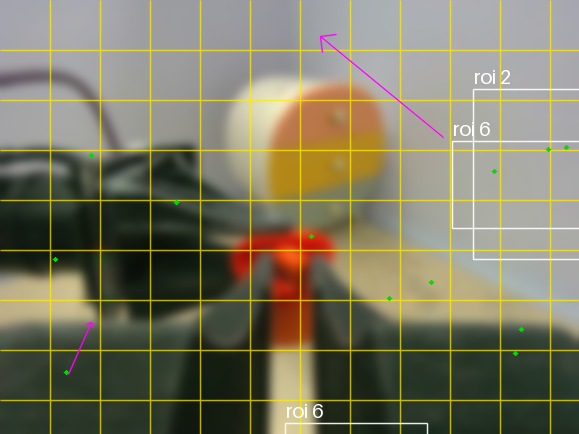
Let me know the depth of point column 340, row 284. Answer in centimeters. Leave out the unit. 10.6
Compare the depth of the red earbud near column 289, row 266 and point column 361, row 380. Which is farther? red earbud near column 289, row 266
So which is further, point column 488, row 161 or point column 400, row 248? point column 400, row 248
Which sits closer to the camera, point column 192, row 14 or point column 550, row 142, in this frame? point column 550, row 142
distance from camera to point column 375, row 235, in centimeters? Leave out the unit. 63.9
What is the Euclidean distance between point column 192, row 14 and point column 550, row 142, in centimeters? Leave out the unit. 57.4
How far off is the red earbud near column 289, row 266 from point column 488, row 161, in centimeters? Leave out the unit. 46.9
